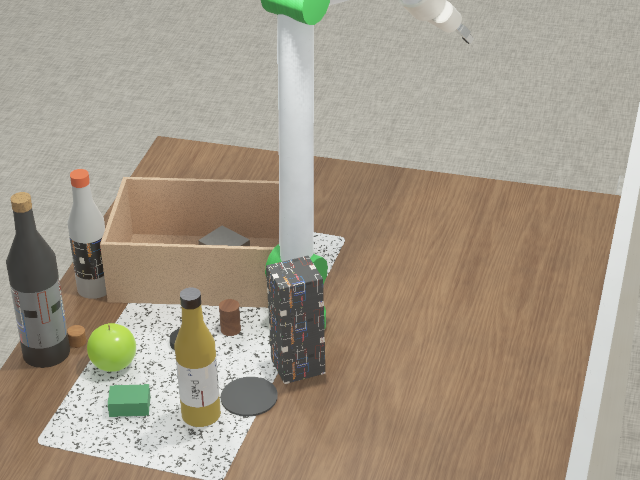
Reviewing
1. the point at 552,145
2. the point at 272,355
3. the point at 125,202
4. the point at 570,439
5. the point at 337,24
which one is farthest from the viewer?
the point at 337,24

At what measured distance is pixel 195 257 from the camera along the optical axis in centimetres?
245.5

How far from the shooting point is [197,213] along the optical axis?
264.1cm

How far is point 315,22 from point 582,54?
2690 mm

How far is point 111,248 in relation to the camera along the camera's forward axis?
2.459 metres

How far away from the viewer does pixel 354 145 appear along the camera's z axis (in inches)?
168.45

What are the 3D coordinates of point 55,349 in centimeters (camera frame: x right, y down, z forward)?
(-41.8, 17.3, 238.2)

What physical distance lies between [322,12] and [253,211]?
1.886 ft

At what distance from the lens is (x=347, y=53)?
471.6cm

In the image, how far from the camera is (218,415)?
2.283 m

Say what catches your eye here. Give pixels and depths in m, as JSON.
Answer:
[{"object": "block", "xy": [129, 400], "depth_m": 2.286}, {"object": "cylinder", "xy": [76, 336], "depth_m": 2.418}]

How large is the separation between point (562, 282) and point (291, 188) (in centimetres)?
54.4

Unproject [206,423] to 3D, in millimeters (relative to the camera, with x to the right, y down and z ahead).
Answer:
(-171, 276, 2271)

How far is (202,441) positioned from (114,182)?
199.7 centimetres

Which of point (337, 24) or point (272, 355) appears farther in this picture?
point (337, 24)

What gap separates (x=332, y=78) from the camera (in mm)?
4591

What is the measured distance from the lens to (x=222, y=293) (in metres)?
2.494
